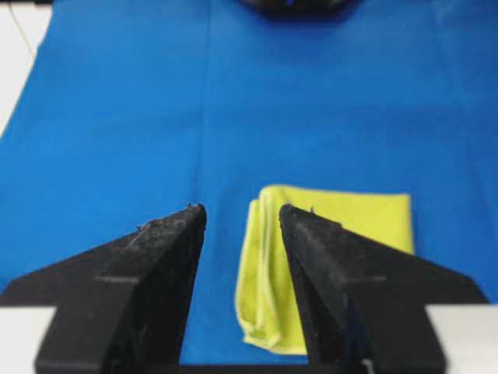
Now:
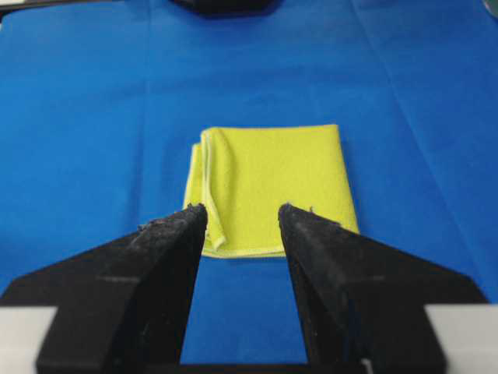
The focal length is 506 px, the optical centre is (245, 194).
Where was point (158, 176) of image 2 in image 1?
[213, 236]
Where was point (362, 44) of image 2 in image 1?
[443, 76]
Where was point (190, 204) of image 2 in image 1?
[245, 280]
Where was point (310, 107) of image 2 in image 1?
[379, 160]
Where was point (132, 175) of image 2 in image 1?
hidden
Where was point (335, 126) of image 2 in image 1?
[407, 196]
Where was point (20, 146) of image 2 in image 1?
[73, 181]
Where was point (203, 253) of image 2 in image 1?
[257, 345]
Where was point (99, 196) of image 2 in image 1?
hidden
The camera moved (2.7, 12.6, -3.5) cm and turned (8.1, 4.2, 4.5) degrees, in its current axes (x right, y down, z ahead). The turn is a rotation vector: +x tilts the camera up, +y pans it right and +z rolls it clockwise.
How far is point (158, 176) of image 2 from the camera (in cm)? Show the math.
Match in image 1: (213, 236)
Lens distortion: small
Without the rotation = (213, 236) rotated by (-8.1, -4.2, -4.5) degrees = (181, 314)
Shift in y = 314 - 176 = 138 px
Pixels from centre = 314 - 194 = 120 px
Depth = (focal length * move down - pixels from centre * move ahead) / shift = (506 * 12.6 - 120 * (-3.5)) / 138 = (6375.6 - (-420)) / 138 = 6795.6 / 138 = 49.2 cm
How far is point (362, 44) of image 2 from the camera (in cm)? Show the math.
Match in image 1: (443, 76)
Lens distortion: small
Without the rotation = (443, 76) rotated by (-8.1, -4.2, -4.5) degrees = (391, 138)
Shift in y = 138 - 44 = 94 px
Pixels from centre = 138 - 194 = -56 px
Depth = (focal length * move down - pixels from centre * move ahead) / shift = (506 * 12.6 - (-56) * (-3.5)) / 94 = (6375.6 - 196) / 94 = 6179.6 / 94 = 65.7 cm
